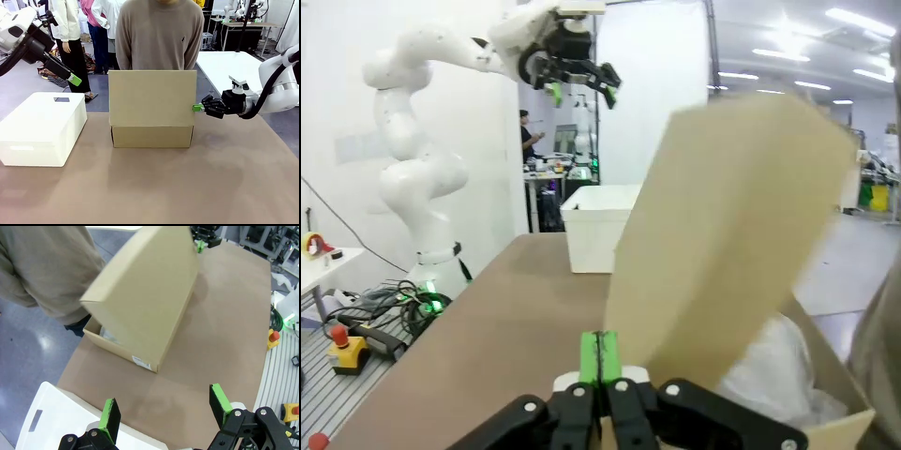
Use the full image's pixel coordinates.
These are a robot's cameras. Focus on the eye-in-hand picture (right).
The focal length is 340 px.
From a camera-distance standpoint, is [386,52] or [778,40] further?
[778,40]

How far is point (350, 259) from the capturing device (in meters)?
1.009

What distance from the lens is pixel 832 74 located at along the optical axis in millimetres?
3785

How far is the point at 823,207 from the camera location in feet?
0.369

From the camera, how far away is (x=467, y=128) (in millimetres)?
1836

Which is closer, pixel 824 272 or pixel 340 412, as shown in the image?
pixel 340 412

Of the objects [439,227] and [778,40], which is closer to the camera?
[439,227]

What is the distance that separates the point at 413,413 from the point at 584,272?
1.460ft

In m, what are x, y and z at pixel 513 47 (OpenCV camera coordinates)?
(-0.174, -0.371, 0.596)

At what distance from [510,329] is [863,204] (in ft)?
17.074

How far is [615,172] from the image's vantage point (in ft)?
10.171

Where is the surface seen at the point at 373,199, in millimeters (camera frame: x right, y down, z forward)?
(-1638, -241, 2079)

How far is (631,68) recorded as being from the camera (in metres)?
2.819

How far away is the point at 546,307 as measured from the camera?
1.923ft

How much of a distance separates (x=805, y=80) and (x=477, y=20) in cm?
435.9

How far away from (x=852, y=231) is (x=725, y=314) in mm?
4336

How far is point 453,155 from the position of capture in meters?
0.803
